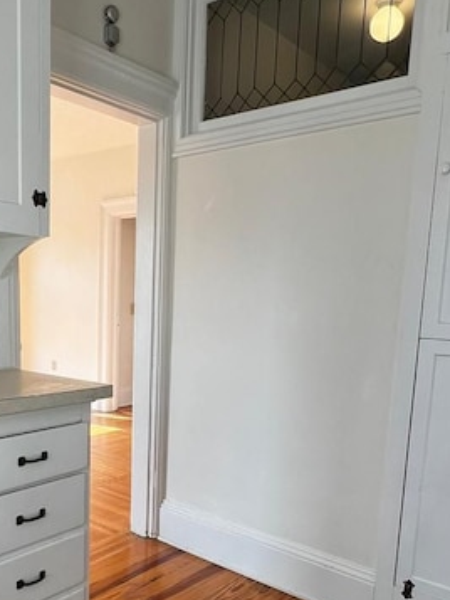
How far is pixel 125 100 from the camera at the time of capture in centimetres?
260

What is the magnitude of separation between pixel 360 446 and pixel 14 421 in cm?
139

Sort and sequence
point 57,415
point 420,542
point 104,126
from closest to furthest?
point 57,415 → point 420,542 → point 104,126

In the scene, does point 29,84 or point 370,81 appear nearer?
point 29,84

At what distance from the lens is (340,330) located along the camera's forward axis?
2.39m

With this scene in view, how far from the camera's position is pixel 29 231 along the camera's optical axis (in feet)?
5.97

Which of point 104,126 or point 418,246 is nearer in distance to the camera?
point 418,246

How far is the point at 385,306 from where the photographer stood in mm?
2293

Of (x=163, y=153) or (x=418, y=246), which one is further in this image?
(x=163, y=153)

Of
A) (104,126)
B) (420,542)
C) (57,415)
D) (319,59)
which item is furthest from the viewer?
(104,126)

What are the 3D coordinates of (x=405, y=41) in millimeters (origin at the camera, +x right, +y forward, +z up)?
(614, 2369, 896)

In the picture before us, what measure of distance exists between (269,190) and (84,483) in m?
1.46

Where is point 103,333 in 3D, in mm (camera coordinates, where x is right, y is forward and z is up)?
(-1276, 5804, -373)

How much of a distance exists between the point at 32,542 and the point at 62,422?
366mm

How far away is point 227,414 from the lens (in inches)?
105

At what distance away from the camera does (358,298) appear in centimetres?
235

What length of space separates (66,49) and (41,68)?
0.49m

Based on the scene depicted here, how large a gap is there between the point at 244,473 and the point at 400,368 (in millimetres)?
854

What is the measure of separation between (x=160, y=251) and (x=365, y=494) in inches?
56.3

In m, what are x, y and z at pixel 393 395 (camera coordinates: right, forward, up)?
(0.60, 2.23, -0.37)

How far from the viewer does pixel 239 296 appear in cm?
266

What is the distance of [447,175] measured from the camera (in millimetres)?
2171

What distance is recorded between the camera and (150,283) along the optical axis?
9.29 ft
